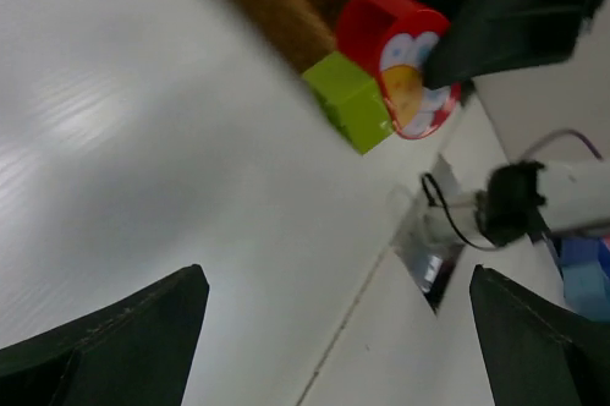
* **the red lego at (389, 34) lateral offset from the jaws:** right: 19 mm
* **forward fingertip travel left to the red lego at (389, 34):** 83 mm
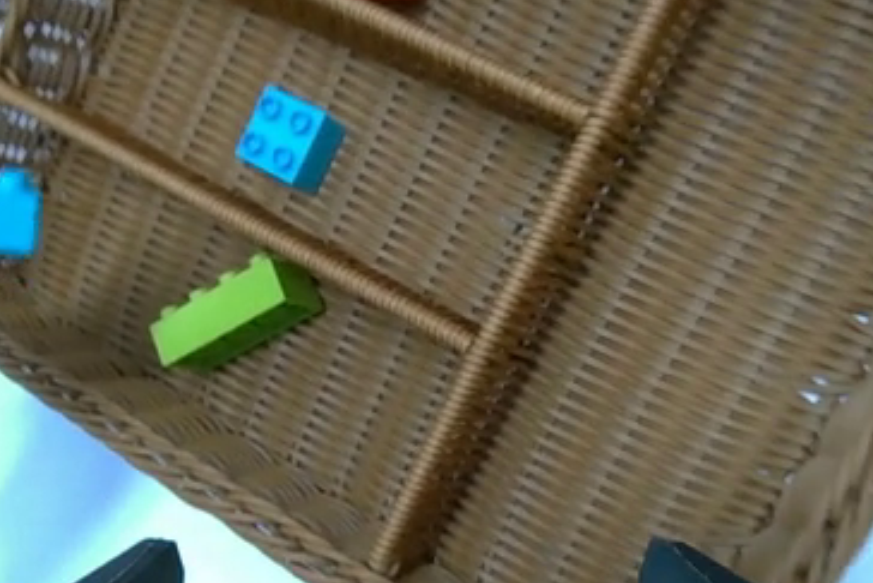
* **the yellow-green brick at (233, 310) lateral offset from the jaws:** left: 71 mm
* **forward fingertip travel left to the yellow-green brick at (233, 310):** 200 mm
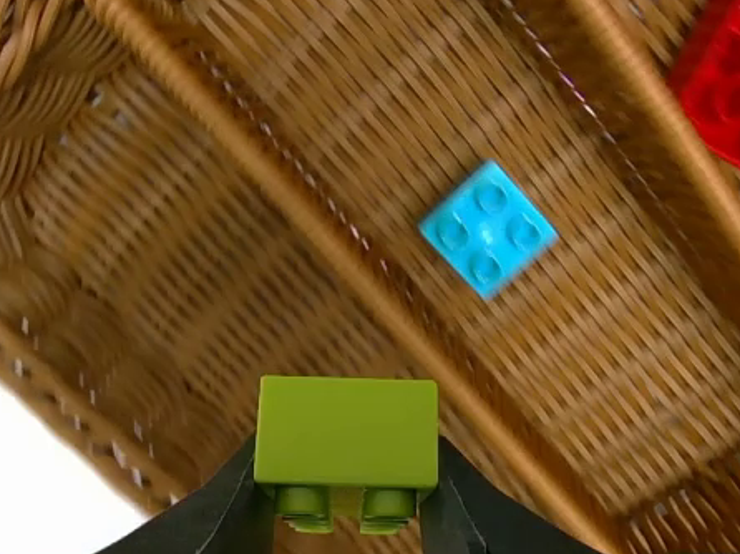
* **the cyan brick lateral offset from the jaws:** right: 45 mm
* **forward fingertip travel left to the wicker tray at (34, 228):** 106 mm
